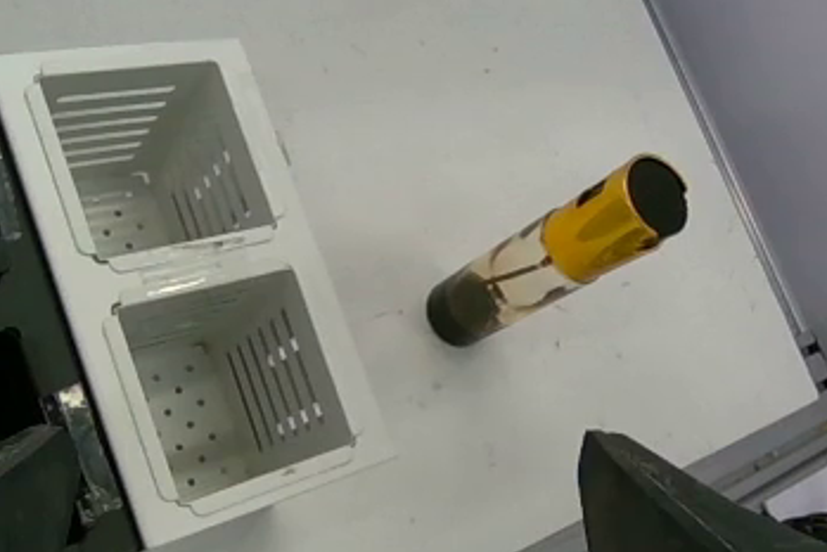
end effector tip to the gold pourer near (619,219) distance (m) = 0.304
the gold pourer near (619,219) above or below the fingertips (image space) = above
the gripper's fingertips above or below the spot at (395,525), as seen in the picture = above
